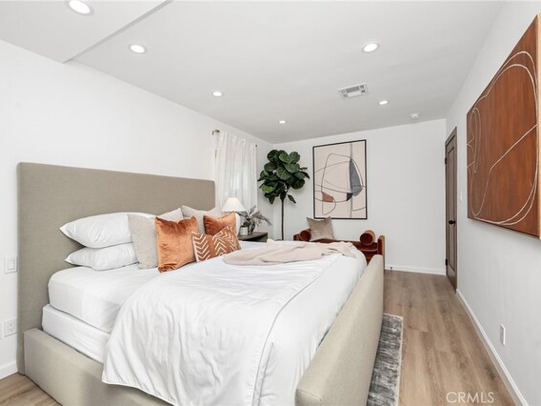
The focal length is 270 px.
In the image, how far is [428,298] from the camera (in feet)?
10.9

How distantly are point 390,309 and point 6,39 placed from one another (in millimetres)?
4129

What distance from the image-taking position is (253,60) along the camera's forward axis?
2382mm

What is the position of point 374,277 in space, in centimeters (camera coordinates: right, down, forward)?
(80, 58, 212)

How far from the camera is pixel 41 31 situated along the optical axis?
1770mm

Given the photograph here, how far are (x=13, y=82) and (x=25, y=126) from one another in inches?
12.3

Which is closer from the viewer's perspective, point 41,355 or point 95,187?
point 41,355

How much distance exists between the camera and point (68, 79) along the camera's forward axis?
2.22 metres

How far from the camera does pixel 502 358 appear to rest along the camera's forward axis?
6.22 feet

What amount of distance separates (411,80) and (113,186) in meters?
3.15

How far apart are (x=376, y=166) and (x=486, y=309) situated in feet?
9.61

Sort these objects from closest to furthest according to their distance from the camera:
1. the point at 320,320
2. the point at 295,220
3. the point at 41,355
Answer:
the point at 320,320
the point at 41,355
the point at 295,220

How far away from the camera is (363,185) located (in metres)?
4.87

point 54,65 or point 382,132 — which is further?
point 382,132

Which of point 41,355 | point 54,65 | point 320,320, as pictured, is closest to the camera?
point 320,320

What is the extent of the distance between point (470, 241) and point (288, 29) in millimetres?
2646

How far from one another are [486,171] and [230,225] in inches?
86.8

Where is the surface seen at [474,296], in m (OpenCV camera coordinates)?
(1.92, 0.89, 2.63)

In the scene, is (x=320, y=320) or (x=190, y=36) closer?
(x=320, y=320)

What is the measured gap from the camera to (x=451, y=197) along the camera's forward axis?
3817 millimetres

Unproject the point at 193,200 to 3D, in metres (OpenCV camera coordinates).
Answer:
(-0.98, -0.03, 3.38)

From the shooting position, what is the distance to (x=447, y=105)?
3636 millimetres

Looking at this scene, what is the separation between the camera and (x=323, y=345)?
1117 millimetres
